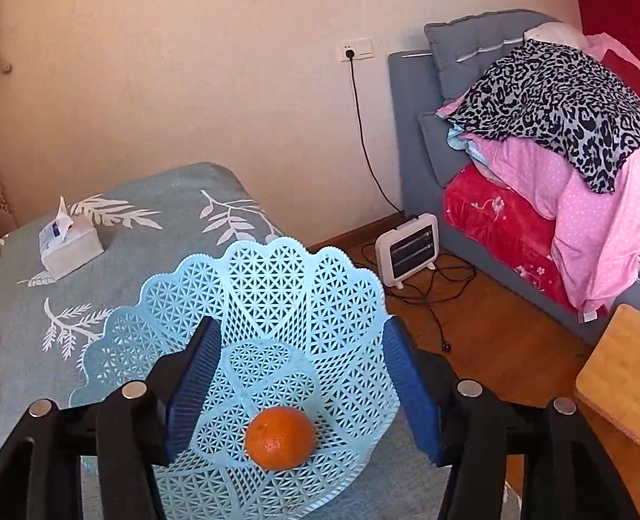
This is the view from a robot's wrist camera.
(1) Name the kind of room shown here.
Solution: A bedroom
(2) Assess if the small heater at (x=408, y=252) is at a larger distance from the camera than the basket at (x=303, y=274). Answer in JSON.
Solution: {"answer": true}
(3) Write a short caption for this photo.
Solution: Orange in a light blue basket in a bedroom
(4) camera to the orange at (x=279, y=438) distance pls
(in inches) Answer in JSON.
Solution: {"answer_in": 6.3}
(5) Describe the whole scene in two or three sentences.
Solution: A light blue lattice basket with a single orange fruit in it sits between the two jaws of a black gripper, above a grey-green surface covered in leaf-patterned fabric, where a tissue box also rests. Behind it, a white heater-like appliance with a black cord stands on a wooden floor by a plain wall. To the right is a grey upholstered bed piled with pink, red and leopard-print bedding.
